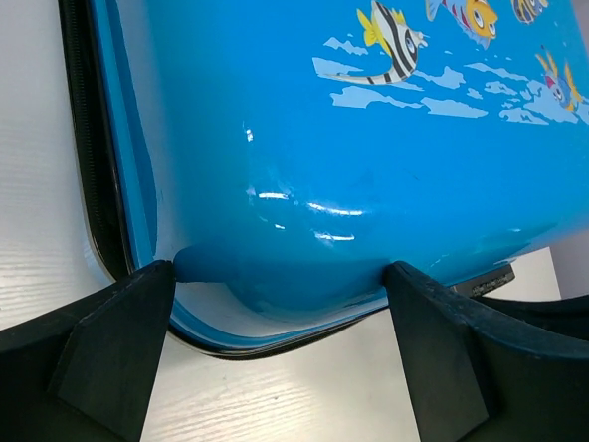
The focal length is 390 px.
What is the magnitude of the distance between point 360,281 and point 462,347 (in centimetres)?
7.2

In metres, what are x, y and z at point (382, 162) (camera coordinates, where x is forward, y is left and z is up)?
(0.165, -0.038, 0.025)

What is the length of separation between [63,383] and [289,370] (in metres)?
0.306

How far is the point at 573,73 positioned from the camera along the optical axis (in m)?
0.292

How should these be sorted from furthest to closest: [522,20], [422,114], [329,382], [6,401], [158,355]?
[329,382]
[522,20]
[422,114]
[158,355]
[6,401]

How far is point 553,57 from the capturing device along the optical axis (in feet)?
0.912

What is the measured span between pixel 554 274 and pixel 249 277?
0.766m

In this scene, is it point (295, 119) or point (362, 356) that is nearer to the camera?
point (295, 119)

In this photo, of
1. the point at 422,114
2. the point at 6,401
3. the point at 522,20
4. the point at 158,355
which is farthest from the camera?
the point at 522,20

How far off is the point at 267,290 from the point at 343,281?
0.099ft

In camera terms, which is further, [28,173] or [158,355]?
[28,173]

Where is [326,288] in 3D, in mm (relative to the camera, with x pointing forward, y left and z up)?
(151, -13, -25)

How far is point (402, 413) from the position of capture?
17.01 inches

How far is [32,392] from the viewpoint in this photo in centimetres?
7.0

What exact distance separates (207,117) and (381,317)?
0.358m

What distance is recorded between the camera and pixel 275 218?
0.141 metres

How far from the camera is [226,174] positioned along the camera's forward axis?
0.142 meters

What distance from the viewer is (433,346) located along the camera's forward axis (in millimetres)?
103

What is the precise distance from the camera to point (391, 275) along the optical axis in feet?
0.484

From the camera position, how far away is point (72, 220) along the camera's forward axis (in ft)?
0.938

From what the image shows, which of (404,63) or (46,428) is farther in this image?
(404,63)

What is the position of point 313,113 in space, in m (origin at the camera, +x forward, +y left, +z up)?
(0.153, -0.008, 0.043)

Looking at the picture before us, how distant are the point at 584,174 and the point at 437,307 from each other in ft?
0.760
